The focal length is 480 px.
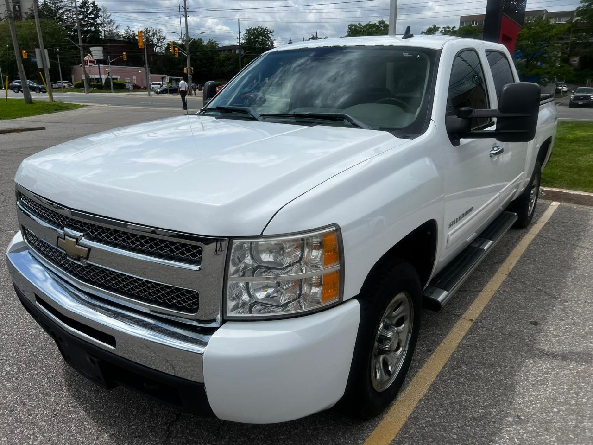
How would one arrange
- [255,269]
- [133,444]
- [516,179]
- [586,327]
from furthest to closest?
[516,179]
[586,327]
[133,444]
[255,269]

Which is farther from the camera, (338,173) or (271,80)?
(271,80)

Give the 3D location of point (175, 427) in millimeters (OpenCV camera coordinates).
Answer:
(-604, 1020, 2371)

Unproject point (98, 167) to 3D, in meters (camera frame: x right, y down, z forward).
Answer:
(-0.89, -0.25, 2.13)

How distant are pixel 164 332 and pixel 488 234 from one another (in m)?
2.89

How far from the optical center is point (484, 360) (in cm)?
297

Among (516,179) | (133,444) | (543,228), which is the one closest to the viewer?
(133,444)

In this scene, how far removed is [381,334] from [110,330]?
123cm

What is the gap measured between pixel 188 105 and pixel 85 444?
30.3m

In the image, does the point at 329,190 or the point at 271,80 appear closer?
the point at 329,190

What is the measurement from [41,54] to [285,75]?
92.7 feet

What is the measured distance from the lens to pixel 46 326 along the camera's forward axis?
2.25 metres

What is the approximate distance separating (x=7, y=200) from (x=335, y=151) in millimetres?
5737

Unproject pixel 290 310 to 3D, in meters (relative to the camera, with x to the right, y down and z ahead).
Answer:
(-0.02, 0.33, 1.76)

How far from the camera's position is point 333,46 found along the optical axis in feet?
11.2

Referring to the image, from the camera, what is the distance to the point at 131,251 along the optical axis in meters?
1.87

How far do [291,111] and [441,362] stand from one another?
1865mm

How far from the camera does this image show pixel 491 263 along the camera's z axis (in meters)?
4.55

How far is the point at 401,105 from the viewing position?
2.89m

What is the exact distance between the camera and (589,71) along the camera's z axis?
7400 centimetres

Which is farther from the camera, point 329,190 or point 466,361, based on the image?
point 466,361

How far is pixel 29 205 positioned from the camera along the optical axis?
7.93ft

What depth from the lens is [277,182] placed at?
6.17ft
